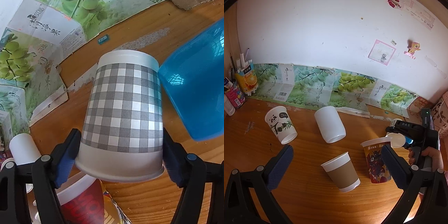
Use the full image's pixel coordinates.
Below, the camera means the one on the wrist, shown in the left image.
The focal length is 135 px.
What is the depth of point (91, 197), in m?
0.094
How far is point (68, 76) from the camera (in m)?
0.189
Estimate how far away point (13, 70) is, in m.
0.204
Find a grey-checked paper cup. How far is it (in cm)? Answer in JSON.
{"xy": [123, 106], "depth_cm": 8.0}
